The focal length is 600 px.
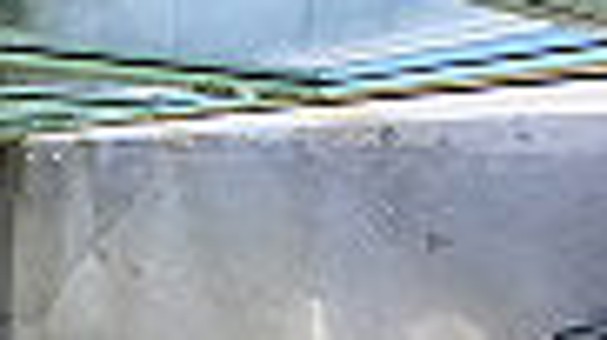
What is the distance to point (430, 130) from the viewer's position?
1517 millimetres

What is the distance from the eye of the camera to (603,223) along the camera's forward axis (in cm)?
120.8

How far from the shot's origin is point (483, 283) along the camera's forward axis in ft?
4.562

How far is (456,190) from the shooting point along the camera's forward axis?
145.1 centimetres

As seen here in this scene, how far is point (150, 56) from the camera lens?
53.98 inches

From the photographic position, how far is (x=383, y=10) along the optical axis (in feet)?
5.357

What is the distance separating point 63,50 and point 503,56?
90.7 cm

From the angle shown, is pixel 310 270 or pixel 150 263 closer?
pixel 310 270

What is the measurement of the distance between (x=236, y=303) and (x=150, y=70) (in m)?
1.060

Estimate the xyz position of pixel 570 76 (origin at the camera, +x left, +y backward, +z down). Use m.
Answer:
(-0.505, -1.243, -0.182)

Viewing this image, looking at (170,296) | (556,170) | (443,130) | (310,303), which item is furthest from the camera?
(170,296)

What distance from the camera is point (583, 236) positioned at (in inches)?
48.57

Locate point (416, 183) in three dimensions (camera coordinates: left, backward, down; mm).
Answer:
(-271, -1542, 31)

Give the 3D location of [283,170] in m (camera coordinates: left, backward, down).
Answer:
(0.069, -1.969, -0.001)

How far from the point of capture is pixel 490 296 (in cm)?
137.8

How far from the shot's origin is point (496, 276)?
136.5 cm

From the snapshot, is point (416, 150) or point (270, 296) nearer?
point (416, 150)

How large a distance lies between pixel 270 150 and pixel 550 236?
0.976 meters

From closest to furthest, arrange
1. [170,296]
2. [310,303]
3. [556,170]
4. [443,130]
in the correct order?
[556,170] < [443,130] < [310,303] < [170,296]

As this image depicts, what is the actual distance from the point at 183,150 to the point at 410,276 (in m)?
1.284

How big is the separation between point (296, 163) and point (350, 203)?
0.264 metres

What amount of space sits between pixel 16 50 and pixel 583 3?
39.19 inches

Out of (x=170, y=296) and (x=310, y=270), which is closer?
(x=310, y=270)
